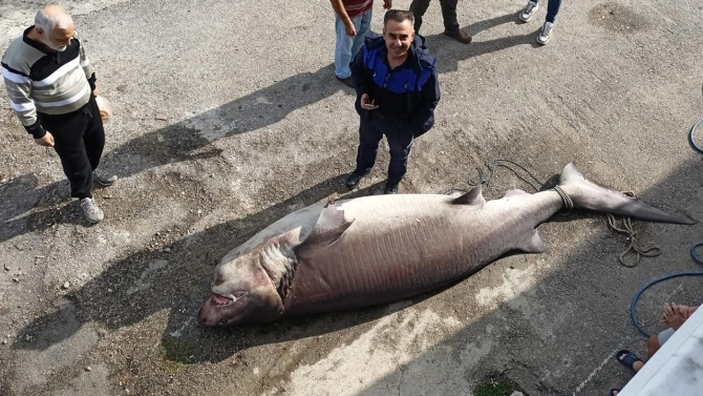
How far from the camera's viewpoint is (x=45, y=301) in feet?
15.2

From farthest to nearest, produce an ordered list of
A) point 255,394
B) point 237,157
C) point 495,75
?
point 495,75 > point 237,157 > point 255,394

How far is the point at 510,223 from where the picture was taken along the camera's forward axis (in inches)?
197

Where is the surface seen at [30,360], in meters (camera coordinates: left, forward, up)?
(2.51, 4.34, -1.27)

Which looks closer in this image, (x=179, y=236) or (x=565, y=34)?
(x=179, y=236)

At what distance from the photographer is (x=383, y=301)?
186 inches

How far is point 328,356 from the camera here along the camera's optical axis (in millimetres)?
4551

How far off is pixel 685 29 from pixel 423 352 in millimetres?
5923

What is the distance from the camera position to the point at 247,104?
6.16 meters

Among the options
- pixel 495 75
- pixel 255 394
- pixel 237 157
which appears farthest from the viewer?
pixel 495 75

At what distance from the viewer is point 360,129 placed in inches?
204

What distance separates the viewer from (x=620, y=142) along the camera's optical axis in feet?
20.2

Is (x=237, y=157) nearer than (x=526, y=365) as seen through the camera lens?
No

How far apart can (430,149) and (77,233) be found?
3.54 m

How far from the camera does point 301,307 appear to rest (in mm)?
4508

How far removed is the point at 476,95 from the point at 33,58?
4.50 metres

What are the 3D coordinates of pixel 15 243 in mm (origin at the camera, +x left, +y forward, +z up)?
(2983, 4930, -400)

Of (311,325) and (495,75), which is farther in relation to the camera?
(495,75)

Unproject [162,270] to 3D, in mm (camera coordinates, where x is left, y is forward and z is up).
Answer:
(1664, 4883, -636)

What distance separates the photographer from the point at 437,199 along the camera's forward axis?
4984 mm

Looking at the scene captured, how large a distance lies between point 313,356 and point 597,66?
503 cm

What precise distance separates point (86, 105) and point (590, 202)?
463 centimetres

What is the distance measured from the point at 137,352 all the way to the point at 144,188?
5.41 feet
